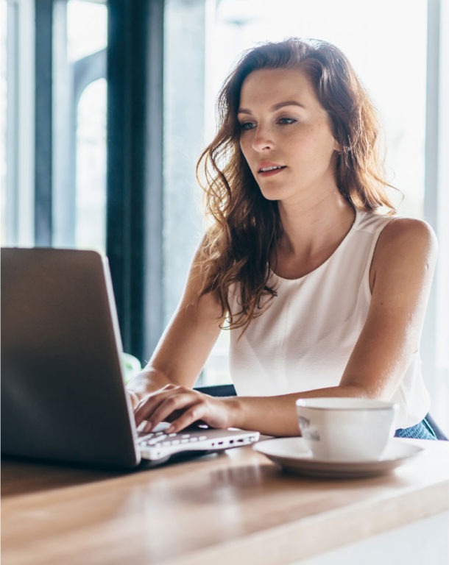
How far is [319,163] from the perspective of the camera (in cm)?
189

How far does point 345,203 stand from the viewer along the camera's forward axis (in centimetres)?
197

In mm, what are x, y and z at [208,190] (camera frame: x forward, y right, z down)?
(2129, -41, -240)

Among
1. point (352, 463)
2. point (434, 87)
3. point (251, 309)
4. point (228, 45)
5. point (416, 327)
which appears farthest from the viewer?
point (228, 45)

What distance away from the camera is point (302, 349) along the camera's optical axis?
5.96 feet

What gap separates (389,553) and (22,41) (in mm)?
4022

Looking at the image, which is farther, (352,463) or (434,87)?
(434,87)

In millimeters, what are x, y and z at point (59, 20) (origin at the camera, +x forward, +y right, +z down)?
(4273, -861, -1364)

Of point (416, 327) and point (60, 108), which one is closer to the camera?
point (416, 327)

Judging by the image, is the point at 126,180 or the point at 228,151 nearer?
the point at 228,151

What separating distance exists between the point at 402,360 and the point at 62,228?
312 cm

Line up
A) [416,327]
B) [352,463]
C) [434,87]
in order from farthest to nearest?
[434,87] > [416,327] > [352,463]

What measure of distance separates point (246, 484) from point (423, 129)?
2.28 meters

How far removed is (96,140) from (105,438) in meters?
3.33

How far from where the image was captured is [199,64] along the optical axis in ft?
12.4

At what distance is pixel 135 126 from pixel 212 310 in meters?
1.98

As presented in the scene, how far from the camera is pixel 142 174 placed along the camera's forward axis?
3758 mm

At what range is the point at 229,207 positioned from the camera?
6.89ft

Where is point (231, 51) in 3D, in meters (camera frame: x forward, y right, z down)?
(3.78, 0.03, -1.06)

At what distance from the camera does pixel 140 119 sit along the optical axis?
374 cm

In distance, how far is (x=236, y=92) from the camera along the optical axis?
203 centimetres

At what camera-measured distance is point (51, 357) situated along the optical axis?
3.36 feet

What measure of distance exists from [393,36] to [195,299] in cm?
167
